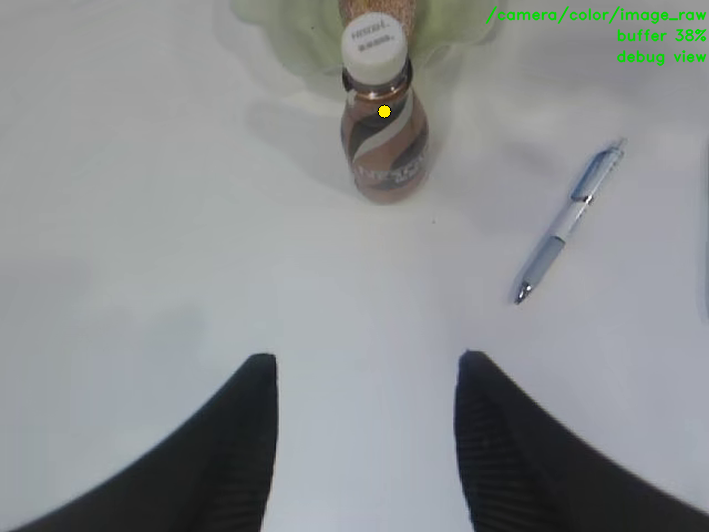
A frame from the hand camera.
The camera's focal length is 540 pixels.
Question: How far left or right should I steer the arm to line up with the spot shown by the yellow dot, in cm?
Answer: 1.2 cm right

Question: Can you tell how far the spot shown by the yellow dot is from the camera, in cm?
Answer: approximately 29.9 cm

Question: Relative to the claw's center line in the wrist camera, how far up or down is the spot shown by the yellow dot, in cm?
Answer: 3.6 cm up

